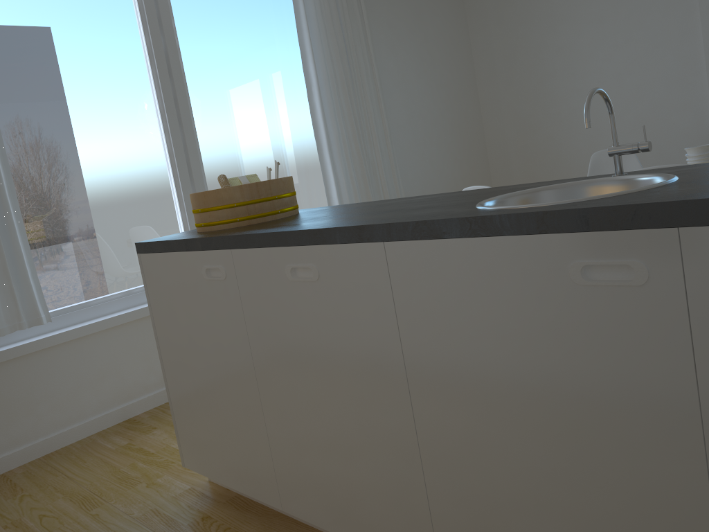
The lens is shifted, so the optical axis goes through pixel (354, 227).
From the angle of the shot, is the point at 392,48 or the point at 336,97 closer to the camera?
the point at 336,97

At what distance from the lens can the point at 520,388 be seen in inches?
46.1

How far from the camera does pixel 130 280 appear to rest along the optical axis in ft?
10.9

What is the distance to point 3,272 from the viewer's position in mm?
2710

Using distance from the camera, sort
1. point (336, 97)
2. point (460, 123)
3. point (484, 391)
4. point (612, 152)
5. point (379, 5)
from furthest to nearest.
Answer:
point (460, 123) → point (379, 5) → point (336, 97) → point (612, 152) → point (484, 391)

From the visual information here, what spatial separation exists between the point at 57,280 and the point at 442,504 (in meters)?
2.41

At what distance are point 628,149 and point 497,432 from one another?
735mm

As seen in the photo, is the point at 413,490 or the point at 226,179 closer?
the point at 413,490

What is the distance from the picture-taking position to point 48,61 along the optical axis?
309 centimetres

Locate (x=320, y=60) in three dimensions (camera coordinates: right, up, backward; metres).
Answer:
(-0.23, 1.14, -4.17)

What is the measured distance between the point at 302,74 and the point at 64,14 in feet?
5.21

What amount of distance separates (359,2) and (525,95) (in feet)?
5.72

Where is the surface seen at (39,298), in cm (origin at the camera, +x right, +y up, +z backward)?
(-147, -33, -287)

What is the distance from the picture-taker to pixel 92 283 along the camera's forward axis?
10.4 feet

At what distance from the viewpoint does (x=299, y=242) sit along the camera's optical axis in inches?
61.0

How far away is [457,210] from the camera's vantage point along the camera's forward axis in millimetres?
1339

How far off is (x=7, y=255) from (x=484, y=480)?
7.89 feet

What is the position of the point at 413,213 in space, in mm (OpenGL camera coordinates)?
(139, 34, -1457)

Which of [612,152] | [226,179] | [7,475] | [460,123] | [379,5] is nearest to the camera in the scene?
[612,152]

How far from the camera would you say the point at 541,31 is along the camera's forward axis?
16.8 feet

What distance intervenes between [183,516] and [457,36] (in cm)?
455

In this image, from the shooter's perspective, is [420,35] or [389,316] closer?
[389,316]

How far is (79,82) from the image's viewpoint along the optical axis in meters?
3.19
